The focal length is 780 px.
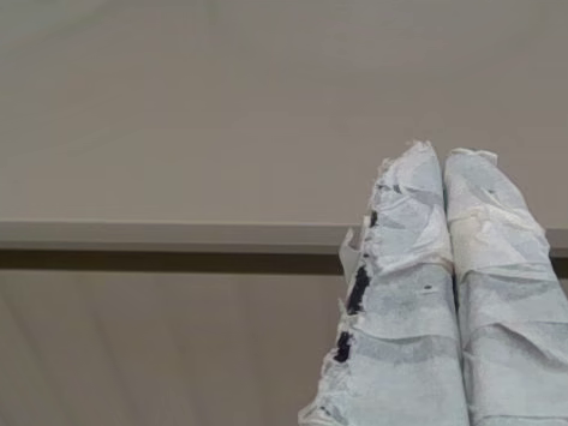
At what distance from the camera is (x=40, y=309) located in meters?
0.437

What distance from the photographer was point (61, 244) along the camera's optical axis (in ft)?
1.340

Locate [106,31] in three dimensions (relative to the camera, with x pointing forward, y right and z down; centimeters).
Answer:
(51.4, -11.1, -11.6)

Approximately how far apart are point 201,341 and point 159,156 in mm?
105

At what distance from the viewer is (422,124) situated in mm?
424

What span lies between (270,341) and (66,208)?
129mm

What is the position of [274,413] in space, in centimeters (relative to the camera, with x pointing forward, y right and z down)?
(48.6, -0.4, 12.4)

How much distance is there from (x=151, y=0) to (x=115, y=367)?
0.245 meters

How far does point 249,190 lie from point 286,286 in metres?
0.052

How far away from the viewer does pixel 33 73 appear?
1.595 feet

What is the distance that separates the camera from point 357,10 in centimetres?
51.5

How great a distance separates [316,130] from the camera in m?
0.427

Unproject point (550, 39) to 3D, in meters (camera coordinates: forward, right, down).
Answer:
(0.475, 0.169, -0.110)

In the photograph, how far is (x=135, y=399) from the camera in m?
0.490

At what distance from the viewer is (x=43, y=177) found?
0.417 meters

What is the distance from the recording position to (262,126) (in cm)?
43.4

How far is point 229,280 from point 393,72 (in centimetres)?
16.1
